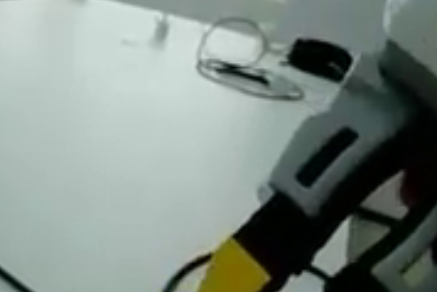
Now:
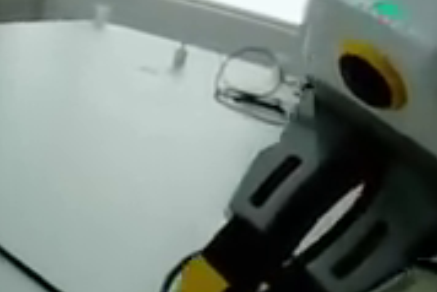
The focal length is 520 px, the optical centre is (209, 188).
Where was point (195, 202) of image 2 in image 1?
[183, 182]
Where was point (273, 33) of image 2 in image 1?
[256, 0]
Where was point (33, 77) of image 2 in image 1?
[11, 56]
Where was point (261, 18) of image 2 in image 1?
out of view
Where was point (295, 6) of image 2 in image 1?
out of view
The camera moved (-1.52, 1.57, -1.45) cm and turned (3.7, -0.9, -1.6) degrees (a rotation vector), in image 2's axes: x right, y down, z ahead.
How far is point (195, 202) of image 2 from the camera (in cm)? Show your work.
Match in image 1: (183, 182)
Lens distortion: small
Corrected for the turn = (183, 182) rotated by (-3.7, 0.9, 1.6) degrees = (191, 215)
Parallax in y = 215 − 202 = 13 px
Pixels from centre = 215 − 188 = 27 px
Depth = (focal length × move down − pixels from centre × move ahead) ÷ parallax = (520 × 1.57 − 27 × (-1.45)) ÷ 13 = (816.4 − (-39.15)) ÷ 13 = 855.55 ÷ 13 = 65.8 cm
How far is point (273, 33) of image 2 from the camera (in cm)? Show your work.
Match in image 1: (256, 0)
Lens distortion: too large to triangulate
Estimated depth ≈ 237.3 cm
